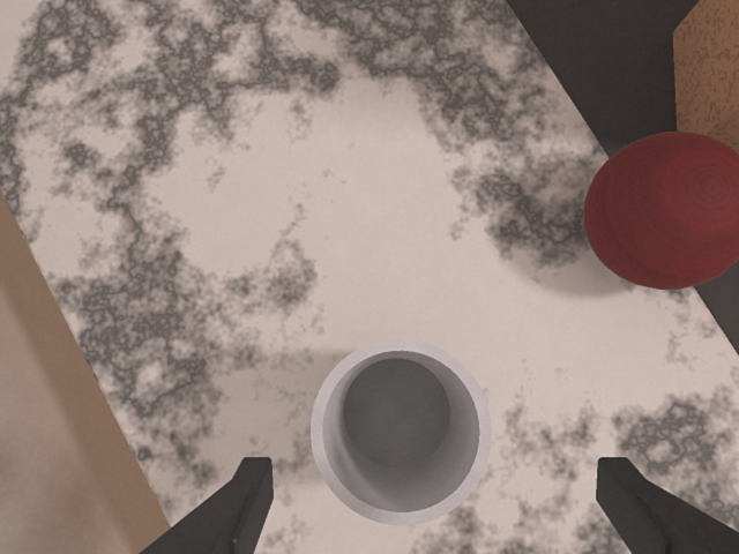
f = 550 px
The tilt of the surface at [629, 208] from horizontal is 50 deg.
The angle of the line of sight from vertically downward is 10 deg.
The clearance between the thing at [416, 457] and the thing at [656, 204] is 3.2 in.
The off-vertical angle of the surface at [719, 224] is 67 deg.
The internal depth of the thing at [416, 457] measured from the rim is 3.2 in.
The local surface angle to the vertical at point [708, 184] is 86 deg.
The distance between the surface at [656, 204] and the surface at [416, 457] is 5.7 in.
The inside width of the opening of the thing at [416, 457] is 2.0 in.
